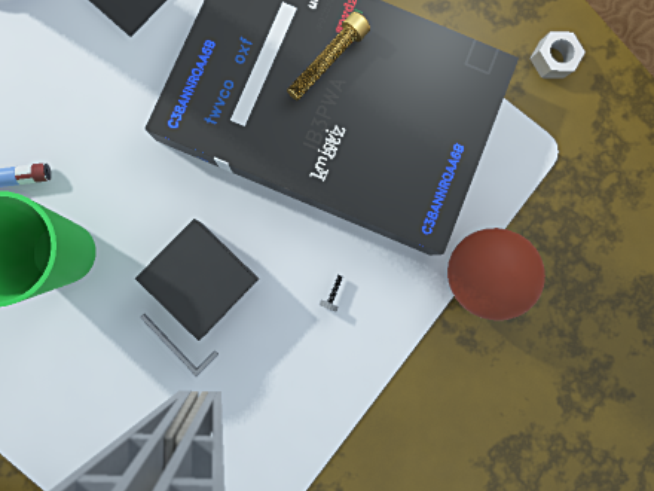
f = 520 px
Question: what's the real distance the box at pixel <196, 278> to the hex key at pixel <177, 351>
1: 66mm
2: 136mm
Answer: 1

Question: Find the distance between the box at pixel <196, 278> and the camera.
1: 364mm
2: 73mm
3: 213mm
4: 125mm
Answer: 1

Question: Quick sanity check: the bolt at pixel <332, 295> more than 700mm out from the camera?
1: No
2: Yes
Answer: 1

